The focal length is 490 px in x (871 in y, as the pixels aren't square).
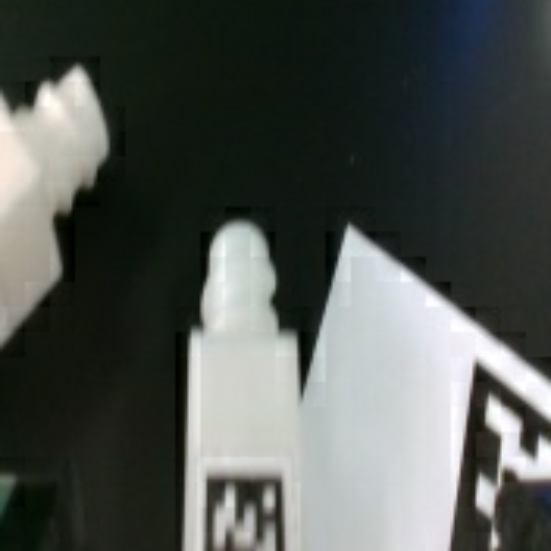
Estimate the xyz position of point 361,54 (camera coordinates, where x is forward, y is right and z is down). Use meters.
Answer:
(0.228, 0.040, -0.057)

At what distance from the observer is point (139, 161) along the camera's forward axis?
0.625 feet

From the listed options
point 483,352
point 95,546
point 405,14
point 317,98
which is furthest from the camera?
point 405,14

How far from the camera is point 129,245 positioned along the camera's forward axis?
0.178 meters

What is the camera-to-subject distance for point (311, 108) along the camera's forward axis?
0.697ft

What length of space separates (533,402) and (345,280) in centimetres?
6.9

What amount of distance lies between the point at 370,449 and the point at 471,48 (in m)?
0.134

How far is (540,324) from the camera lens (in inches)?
7.56

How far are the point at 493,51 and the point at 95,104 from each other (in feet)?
0.604

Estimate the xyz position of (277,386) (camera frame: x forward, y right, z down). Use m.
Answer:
(0.135, 0.000, 0.017)

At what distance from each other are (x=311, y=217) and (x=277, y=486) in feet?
0.266

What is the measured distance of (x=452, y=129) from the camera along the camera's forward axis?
0.220 m

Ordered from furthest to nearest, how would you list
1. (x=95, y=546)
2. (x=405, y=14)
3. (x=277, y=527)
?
(x=405, y=14)
(x=95, y=546)
(x=277, y=527)

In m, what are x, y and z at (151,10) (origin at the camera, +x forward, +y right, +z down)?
(0.219, -0.056, -0.067)

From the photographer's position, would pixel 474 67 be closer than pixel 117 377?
No

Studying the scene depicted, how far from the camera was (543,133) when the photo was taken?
0.227 metres

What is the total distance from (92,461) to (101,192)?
60mm

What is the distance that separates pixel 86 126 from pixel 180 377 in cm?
5.8

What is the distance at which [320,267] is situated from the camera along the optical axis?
186 mm

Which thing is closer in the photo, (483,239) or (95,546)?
(95,546)

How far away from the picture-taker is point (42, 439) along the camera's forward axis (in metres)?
0.151

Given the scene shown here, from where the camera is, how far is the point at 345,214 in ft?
0.644
